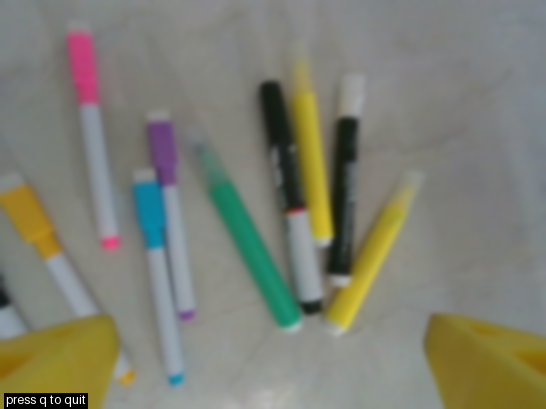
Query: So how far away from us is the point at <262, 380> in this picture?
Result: 7.9 inches.
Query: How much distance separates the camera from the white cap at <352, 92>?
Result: 9.2 inches.
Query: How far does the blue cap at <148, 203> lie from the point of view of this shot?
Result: 6.8 inches.
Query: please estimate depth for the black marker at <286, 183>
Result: 8.0 inches.
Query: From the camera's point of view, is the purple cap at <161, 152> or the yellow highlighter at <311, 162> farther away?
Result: The yellow highlighter.
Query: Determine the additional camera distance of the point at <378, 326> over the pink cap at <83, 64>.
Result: 3.0 inches.
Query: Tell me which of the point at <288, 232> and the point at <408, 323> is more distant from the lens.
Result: The point at <408, 323>.
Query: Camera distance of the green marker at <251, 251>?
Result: 7.6 inches.
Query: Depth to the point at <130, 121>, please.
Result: 7.2 inches.
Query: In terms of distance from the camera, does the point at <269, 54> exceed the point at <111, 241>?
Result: Yes.
